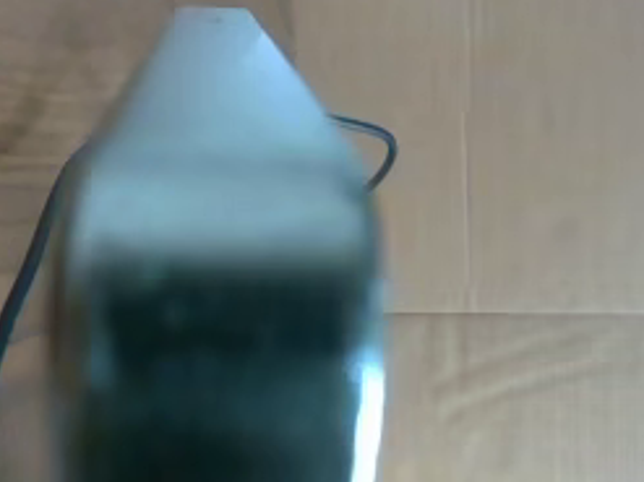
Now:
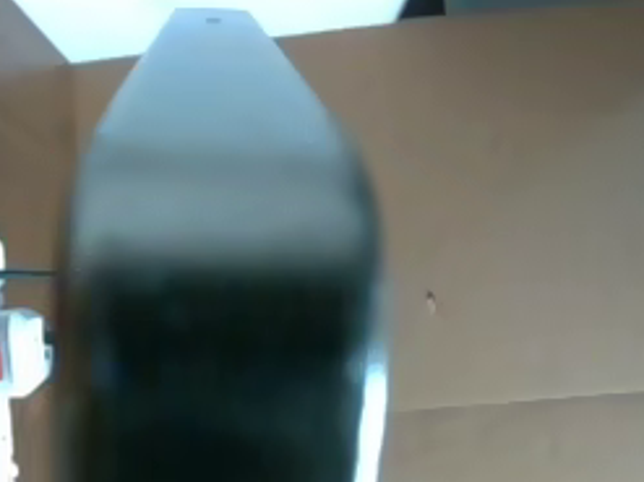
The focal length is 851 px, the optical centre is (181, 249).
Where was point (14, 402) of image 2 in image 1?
hidden
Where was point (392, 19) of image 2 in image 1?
out of view
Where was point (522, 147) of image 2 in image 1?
out of view
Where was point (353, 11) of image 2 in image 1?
out of view
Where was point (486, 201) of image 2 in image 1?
out of view
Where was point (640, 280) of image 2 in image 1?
out of view
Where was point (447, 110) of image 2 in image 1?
out of view
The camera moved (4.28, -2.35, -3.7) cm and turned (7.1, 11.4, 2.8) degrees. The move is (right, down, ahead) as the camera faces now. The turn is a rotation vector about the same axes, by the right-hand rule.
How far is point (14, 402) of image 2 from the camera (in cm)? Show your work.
Same point in image 1: hidden, so can't triangulate
Estimated depth: about 63.7 cm
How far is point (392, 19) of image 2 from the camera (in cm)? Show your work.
Same point in image 1: out of view, so can't triangulate
Estimated depth: about 88.5 cm
